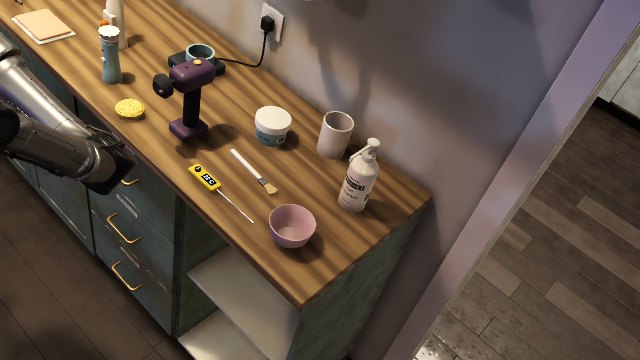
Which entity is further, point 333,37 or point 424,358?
point 424,358

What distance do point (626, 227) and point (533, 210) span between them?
52.7 cm

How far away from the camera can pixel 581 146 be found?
10.994ft

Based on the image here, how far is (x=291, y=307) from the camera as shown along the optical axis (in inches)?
62.87

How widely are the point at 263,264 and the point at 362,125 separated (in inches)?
20.35

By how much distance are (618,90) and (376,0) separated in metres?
2.880

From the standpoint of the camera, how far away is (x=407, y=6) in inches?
48.78

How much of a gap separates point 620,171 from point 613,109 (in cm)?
61.0

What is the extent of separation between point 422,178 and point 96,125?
2.913 feet

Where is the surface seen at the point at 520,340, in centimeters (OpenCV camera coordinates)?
(82.6, 66.1, 226.8)

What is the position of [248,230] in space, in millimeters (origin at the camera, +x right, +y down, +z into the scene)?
(-159, 112, 1225)

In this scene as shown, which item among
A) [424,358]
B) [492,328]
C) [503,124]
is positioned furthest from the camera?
[492,328]

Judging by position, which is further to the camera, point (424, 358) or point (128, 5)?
point (424, 358)

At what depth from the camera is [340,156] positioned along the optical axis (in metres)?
1.451

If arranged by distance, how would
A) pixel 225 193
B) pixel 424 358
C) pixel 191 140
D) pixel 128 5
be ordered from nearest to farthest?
pixel 225 193 < pixel 191 140 < pixel 128 5 < pixel 424 358

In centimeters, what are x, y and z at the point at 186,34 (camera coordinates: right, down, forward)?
(-41.4, -45.1, 170.7)

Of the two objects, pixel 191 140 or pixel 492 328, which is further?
pixel 492 328

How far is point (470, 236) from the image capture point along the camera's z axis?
138.7 cm

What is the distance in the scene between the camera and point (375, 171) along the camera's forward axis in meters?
1.246

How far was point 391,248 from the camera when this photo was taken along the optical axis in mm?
1436

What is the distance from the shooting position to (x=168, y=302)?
1716 millimetres

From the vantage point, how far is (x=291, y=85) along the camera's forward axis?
63.70 inches

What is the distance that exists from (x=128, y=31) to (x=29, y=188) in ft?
3.325
